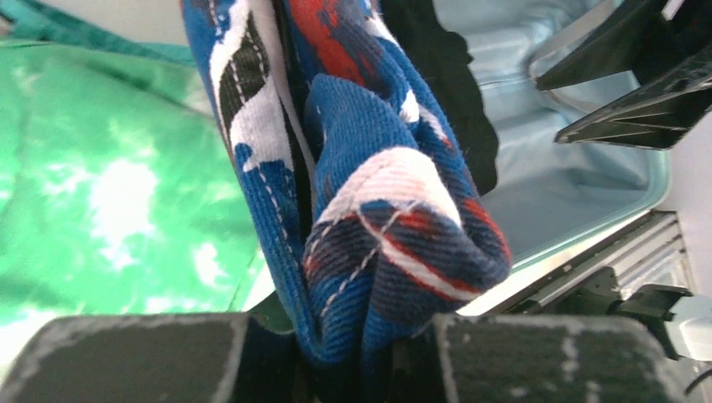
Comparing how far pixel (32, 363) and pixel (274, 122) are from the camera, the nearer is pixel (32, 363).
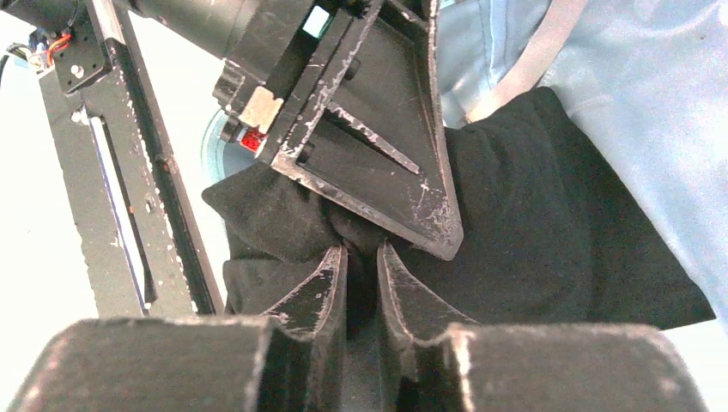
Comparing how far pixel (283, 180) and pixel (38, 115) are from the camera, the nearer is pixel (283, 180).
